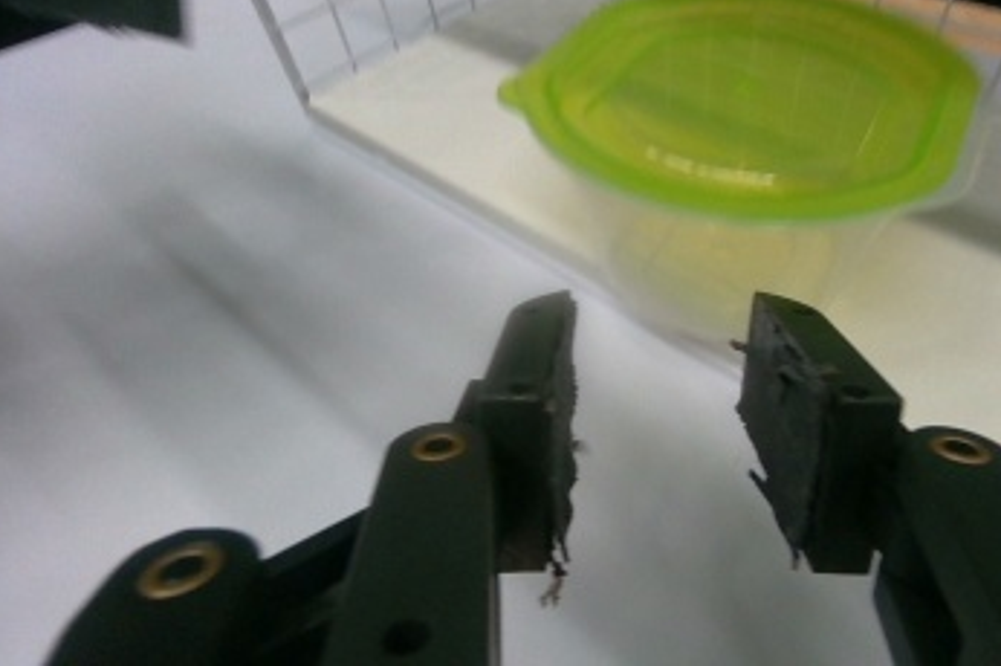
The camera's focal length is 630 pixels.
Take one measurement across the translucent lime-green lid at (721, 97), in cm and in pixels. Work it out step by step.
Real size ≈ 10.3 cm
Edges: (527, 69), (965, 132)
Size in pixels = √((965 − 527)² + (132 − 69)²) = 443 px
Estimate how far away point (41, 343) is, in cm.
21.2
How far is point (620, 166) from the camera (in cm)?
13.5
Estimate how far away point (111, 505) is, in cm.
17.3
